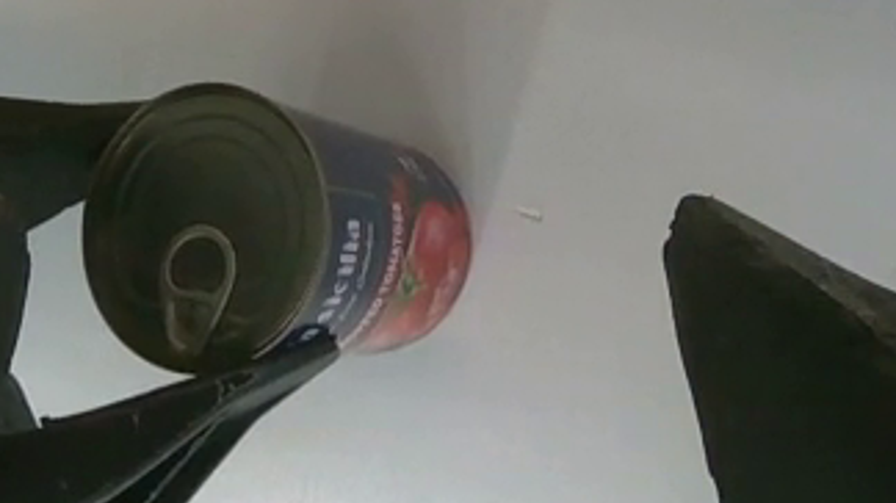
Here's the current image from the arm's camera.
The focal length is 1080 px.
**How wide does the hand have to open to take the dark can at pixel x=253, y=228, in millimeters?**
62 mm, roughly.

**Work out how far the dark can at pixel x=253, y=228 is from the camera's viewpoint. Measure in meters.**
Roughly 0.273 m from the viewpoint.

